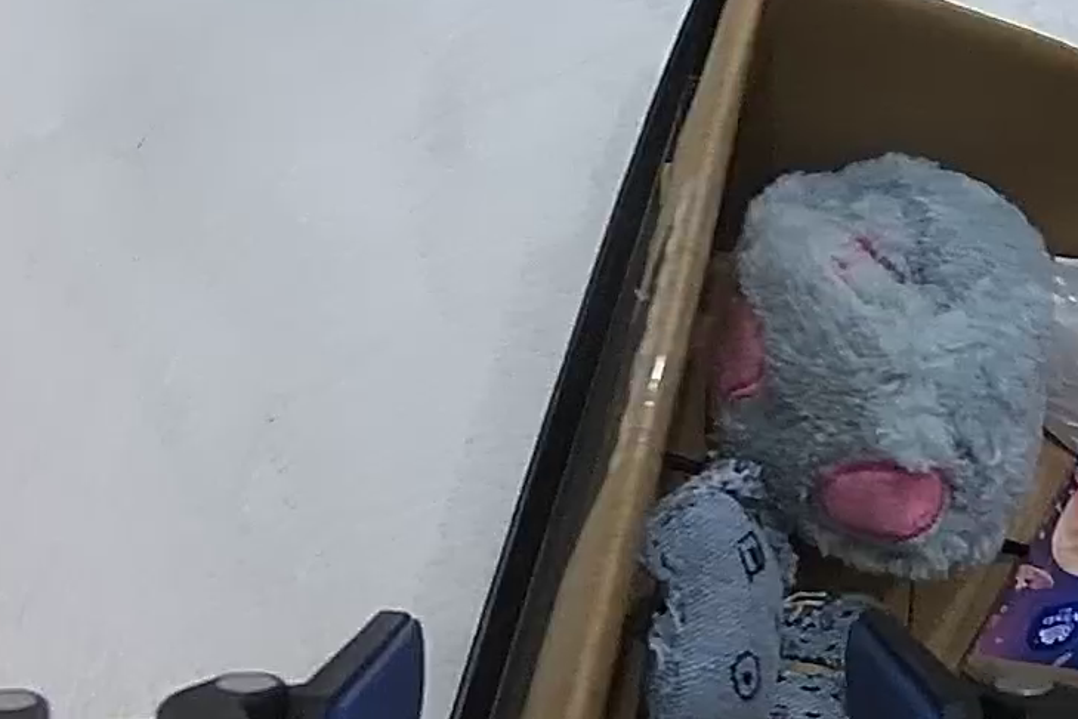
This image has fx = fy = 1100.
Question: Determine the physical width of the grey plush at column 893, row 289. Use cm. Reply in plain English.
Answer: From the image, the width of the grey plush at column 893, row 289 is estimated at 6.1 cm.

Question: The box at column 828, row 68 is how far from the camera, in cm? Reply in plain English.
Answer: In this image, the depth of the box at column 828, row 68 is roughly 24.6 cm.

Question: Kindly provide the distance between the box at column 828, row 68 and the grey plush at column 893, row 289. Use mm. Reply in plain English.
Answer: The box at column 828, row 68 and the grey plush at column 893, row 289 sit about 61 mm from each other.

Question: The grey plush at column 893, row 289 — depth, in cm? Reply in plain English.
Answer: The range from the camera to the grey plush at column 893, row 289 is 21.7 cm.

